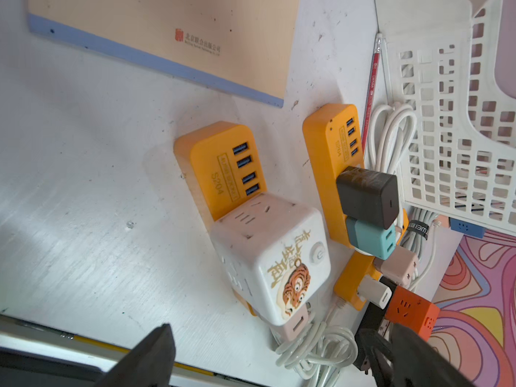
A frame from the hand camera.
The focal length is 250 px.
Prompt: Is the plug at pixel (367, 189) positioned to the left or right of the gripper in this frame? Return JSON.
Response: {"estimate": "right"}

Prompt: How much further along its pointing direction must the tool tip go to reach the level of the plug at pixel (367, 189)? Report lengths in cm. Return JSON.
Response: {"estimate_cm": 14.8}

